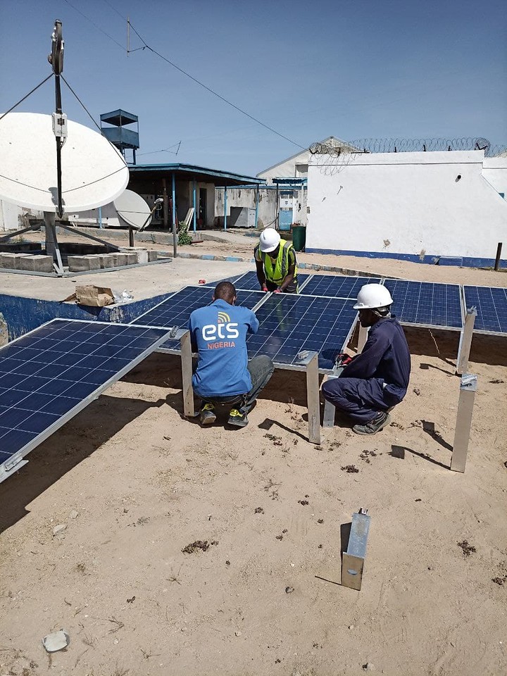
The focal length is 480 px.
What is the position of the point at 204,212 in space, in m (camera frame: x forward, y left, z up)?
(33.19, 3.41, 8.75)

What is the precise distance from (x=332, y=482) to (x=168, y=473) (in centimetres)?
162

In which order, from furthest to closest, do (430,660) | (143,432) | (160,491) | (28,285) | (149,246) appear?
(149,246)
(28,285)
(143,432)
(160,491)
(430,660)

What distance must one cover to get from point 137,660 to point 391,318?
387 cm

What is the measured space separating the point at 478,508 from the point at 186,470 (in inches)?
108

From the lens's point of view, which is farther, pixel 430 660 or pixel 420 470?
pixel 420 470

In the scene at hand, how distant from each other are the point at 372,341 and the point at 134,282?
749 centimetres

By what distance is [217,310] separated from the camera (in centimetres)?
539

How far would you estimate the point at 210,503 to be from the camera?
4.30m

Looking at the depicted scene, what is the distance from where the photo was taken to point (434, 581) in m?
3.45

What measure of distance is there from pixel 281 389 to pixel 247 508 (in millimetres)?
2794

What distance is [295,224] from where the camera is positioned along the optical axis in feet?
110

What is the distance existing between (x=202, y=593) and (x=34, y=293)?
7994 millimetres

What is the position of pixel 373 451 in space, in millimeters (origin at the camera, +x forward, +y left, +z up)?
(5203, -1310, -1241)

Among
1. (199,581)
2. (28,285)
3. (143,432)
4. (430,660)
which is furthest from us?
(28,285)

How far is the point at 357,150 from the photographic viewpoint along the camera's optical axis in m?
21.7

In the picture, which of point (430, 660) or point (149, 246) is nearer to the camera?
point (430, 660)

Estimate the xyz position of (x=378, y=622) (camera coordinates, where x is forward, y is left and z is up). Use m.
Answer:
(3.11, -0.82, -1.85)

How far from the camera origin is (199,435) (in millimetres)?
5516

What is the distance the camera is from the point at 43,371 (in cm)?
455

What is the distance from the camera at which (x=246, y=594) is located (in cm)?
332

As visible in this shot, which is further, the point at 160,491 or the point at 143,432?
the point at 143,432

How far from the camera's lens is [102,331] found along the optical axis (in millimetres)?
5395
